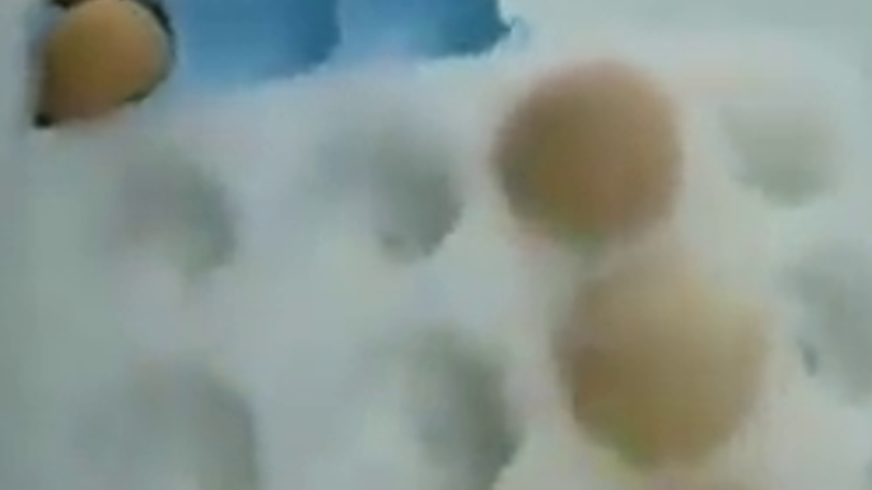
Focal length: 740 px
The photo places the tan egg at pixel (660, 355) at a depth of 13.8 cm.
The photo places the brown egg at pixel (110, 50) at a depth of 16.5 cm.
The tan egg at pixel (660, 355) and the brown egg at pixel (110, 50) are 15.0 cm apart.
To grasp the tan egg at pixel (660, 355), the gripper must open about 4.1 cm.
